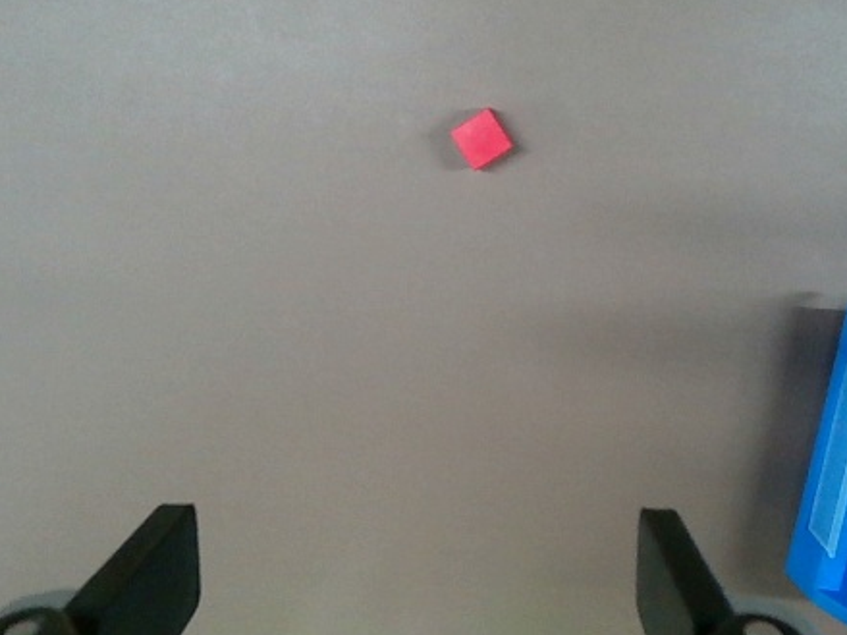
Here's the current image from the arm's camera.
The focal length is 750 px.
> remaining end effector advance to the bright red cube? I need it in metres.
The approach depth from the fingertips to the bright red cube is about 0.407 m.
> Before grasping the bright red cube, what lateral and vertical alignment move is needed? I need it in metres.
To point right at the bright red cube, I need to shift 0.023 m to the right and 0.126 m up.
